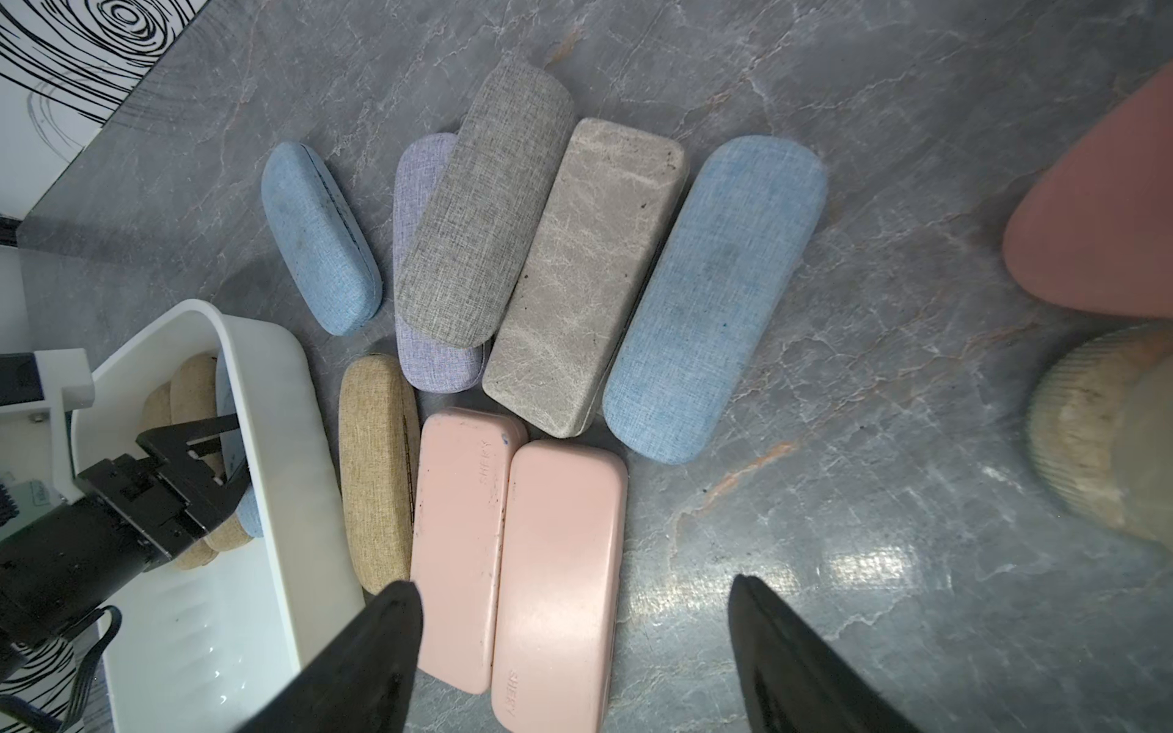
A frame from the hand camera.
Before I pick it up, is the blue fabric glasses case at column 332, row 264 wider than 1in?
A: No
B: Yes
B
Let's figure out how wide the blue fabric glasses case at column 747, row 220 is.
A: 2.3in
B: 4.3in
A
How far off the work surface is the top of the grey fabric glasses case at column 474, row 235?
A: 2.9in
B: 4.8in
A
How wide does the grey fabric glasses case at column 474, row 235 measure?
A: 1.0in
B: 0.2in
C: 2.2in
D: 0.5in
C
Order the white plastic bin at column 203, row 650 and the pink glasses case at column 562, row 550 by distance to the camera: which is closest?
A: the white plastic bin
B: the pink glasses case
B
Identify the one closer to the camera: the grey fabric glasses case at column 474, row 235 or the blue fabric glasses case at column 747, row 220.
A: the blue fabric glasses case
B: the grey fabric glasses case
A
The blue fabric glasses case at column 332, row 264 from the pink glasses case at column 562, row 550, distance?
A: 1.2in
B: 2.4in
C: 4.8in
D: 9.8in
D
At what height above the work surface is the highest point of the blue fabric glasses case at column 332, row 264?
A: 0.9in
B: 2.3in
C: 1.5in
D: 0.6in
C
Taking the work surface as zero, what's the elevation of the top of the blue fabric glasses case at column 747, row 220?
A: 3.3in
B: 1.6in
B
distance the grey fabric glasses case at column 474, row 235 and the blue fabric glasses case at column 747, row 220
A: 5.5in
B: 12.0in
A
